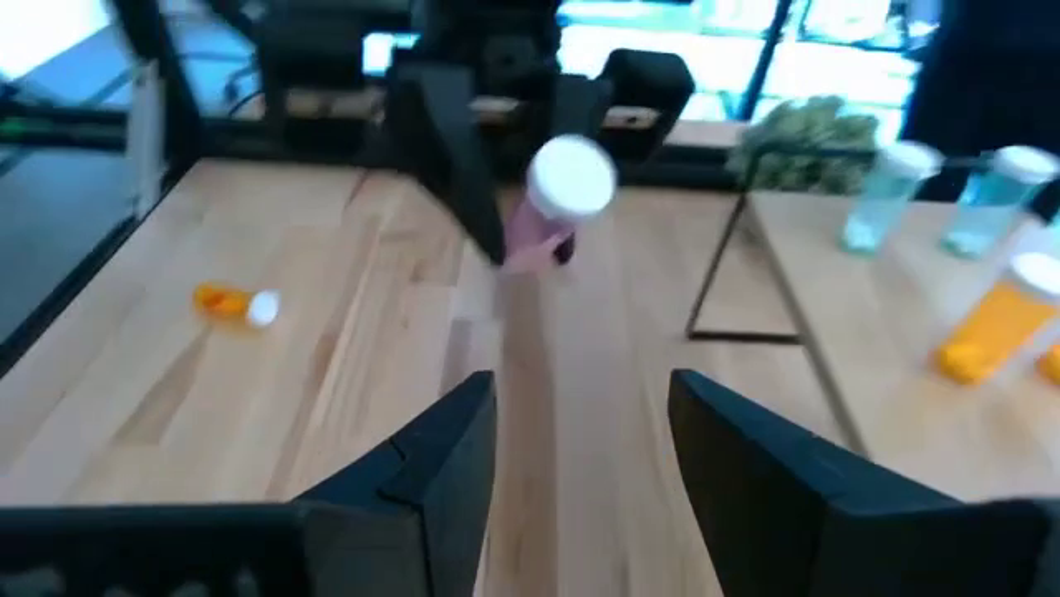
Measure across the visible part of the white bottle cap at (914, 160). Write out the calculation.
Real size ≈ 3.0 cm
Edges: (880, 152), (940, 166)
Size in pixels = √((940 − 880)² + (166 − 152)²) = 62 px
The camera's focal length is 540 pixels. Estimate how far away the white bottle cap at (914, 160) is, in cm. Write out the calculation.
Distance = focal length × real size / size in pixels = 540 × 3.0 / 62 = 26.1 cm
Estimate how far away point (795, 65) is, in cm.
305.4
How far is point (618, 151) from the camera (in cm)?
25.6
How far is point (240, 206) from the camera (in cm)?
54.5
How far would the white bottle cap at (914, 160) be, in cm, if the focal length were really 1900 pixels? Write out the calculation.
Distance = focal length × real size / size in pixels = 1900 × 3.0 / 62 = 91.9 cm
